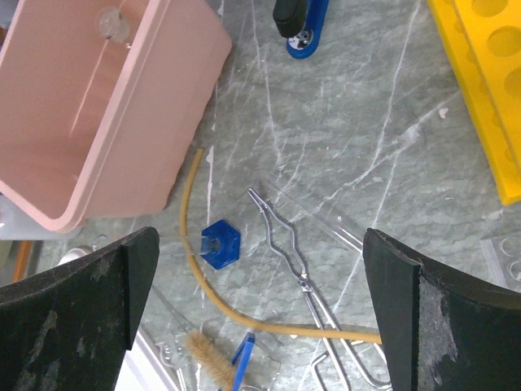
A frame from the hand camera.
If the image were rotated by two quarter turns, would the pink tub @ [93, 107] sit on the left or right?
1: left
2: right
2: right
Where should a robot be, right or left of the pink tub @ [93, 107], to pull it away from the side edge of the picture it's nearest?
1: left
2: right
2: right
